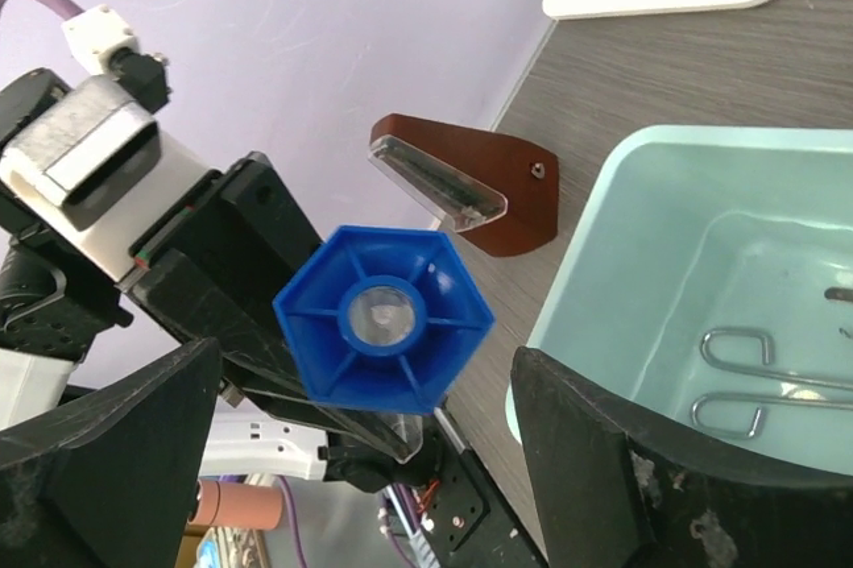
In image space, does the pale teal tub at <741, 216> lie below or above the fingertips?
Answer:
above
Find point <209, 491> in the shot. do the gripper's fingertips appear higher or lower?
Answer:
higher
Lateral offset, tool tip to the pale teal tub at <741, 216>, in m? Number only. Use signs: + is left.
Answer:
-0.254
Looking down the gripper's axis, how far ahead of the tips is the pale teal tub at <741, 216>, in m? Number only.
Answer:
0.203
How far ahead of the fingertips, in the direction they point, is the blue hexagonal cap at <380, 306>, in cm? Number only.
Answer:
1.5
